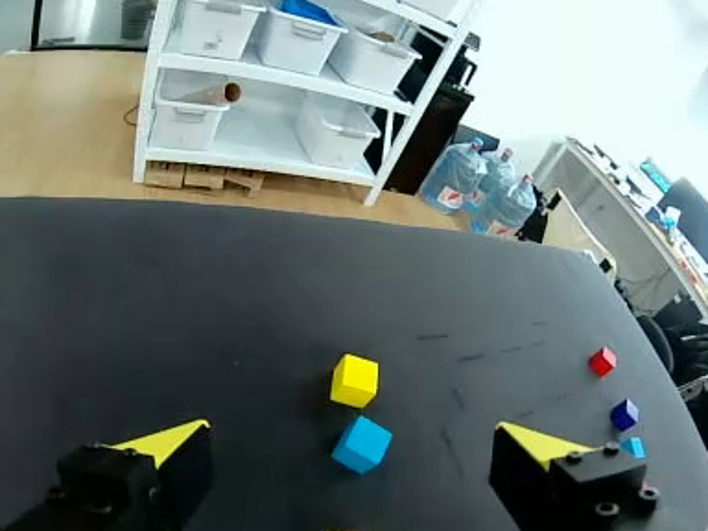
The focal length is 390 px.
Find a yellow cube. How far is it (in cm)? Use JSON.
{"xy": [356, 375], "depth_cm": 30.5}
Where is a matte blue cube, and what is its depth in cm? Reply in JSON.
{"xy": [625, 415], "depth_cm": 42.8}
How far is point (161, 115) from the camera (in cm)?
121.7
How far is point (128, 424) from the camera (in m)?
0.23
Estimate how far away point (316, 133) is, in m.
1.58
